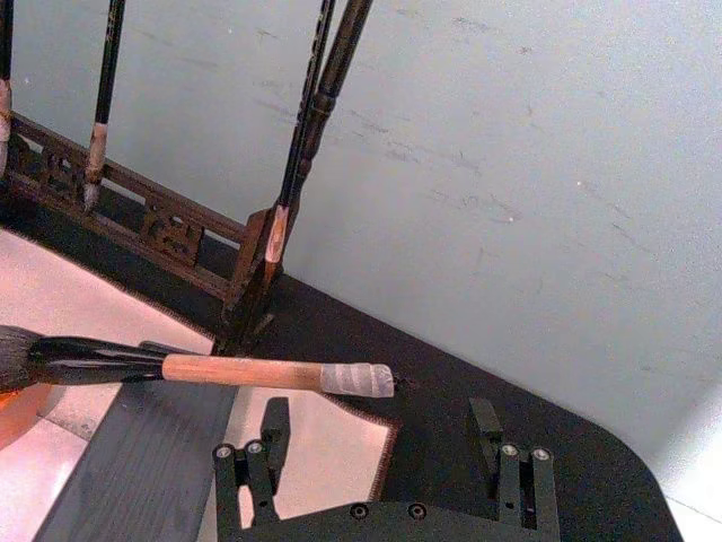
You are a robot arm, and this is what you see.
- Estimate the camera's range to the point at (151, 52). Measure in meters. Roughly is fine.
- around 0.45 m
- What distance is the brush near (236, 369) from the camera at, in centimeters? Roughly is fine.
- around 21 cm
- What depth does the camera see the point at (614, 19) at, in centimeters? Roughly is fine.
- around 34 cm
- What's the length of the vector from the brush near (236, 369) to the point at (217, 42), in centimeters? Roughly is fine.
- around 36 cm
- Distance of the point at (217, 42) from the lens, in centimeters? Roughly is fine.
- around 43 cm
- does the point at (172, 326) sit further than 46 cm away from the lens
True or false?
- false
